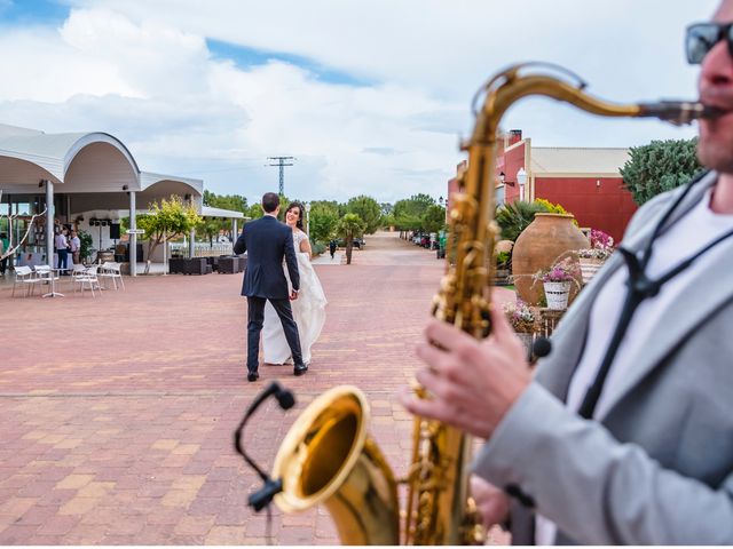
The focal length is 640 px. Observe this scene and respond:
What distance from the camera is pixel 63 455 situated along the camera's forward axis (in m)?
4.85

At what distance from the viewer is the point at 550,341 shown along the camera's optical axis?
1430mm

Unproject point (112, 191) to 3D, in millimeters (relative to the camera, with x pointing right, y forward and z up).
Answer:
(-10278, 26125, 3364)

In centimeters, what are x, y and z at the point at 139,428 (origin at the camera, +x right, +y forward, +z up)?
(-193, 548, -131)

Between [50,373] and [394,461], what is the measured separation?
16.6 ft

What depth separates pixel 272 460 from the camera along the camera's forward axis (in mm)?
4660

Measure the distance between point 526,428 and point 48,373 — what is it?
7.97m

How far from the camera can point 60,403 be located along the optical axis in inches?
250

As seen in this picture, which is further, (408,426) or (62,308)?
(62,308)

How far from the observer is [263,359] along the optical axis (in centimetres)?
831

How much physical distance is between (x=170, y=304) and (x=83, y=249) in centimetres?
1743

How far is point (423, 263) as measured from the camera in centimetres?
3753

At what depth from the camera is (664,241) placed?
1.26m

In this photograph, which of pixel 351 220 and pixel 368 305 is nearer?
pixel 368 305

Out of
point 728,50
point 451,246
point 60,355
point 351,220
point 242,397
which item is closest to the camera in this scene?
point 728,50

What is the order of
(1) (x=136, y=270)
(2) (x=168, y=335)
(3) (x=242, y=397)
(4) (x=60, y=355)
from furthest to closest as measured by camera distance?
1. (1) (x=136, y=270)
2. (2) (x=168, y=335)
3. (4) (x=60, y=355)
4. (3) (x=242, y=397)

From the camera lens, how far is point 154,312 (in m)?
13.9

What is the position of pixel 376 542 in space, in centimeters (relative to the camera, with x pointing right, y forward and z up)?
(2, 143, -60)

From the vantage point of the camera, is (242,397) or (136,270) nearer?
(242,397)

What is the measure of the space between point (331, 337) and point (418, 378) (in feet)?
30.3

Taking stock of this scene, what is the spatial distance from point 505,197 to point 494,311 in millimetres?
37733

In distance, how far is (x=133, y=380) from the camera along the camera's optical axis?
7.34 m

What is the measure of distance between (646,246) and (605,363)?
0.92 ft
